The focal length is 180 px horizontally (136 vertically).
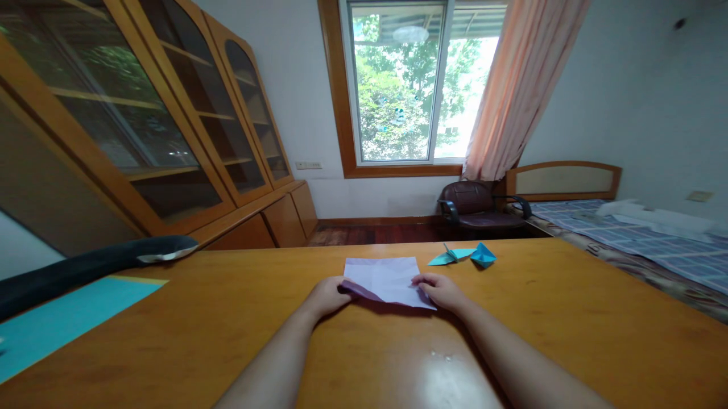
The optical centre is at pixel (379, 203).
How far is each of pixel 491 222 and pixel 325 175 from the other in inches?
61.73

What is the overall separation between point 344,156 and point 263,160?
2.117ft

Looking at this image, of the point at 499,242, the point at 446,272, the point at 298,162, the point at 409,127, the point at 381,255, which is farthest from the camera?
the point at 409,127

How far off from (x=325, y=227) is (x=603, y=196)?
9.394ft

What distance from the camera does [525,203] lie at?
1353 mm

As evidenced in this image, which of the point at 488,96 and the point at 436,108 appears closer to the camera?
the point at 488,96

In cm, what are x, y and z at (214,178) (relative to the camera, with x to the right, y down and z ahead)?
(-81.0, -16.6, 87.5)

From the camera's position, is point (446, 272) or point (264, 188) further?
point (264, 188)

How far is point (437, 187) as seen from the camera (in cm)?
192.4

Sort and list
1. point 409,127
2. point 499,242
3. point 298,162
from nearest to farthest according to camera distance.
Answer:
point 499,242 → point 298,162 → point 409,127

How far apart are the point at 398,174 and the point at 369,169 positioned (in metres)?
0.289

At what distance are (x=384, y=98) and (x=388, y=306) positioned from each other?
633.7cm

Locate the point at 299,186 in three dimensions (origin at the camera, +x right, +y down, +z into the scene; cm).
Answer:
(-71.4, -21.0, 160.9)

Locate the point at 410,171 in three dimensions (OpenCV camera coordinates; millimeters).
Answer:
(315, -424, 1736)

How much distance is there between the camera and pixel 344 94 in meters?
1.372

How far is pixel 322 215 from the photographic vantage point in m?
1.978

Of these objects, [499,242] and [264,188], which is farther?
[264,188]

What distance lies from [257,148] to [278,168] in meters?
0.416

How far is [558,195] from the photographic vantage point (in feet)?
5.507

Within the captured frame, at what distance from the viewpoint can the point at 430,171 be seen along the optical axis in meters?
1.727

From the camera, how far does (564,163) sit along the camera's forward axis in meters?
1.469

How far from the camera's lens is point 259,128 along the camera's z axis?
4.689 ft

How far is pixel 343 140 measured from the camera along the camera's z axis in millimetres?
1568
